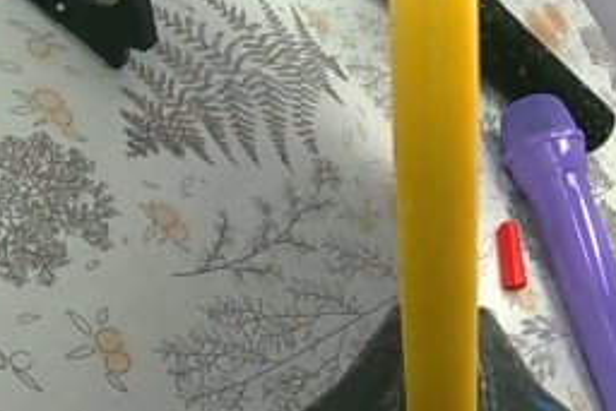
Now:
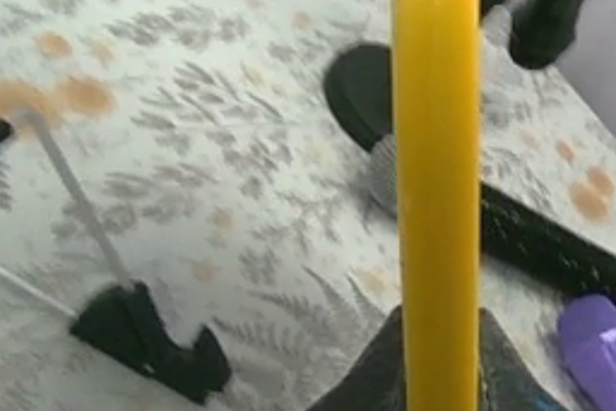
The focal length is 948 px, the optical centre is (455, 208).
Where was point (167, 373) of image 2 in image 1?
[81, 20]
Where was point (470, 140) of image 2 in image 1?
moved
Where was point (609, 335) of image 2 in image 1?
[559, 134]
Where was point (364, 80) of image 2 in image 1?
out of view
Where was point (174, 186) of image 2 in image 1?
out of view
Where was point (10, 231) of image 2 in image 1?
out of view
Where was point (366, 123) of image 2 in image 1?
out of view
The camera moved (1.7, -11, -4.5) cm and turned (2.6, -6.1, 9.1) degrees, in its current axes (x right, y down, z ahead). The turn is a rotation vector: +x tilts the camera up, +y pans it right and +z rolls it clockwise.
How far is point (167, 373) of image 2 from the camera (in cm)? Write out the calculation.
Match in image 1: (81, 20)
Lens distortion: small
With the camera's turn undone = (81, 20) rotated by (-2.6, 6.1, -9.1) degrees = (175, 121)
Parallax in y = 121 - 373 = -252 px
Pixels from centre = 121 - 208 = -87 px
Depth = (focal length * move down - pixels from centre * move ahead) / parallax = (948 * (-11) - (-87) * (-4.5)) / (-252) = (-10428 - 391.5) / (-252) = -10819.5 / (-252) = 42.9 cm
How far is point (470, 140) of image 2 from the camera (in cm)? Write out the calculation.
Match in image 1: it moved, so can't triangulate
Depth by eye ≈ 7.5 cm
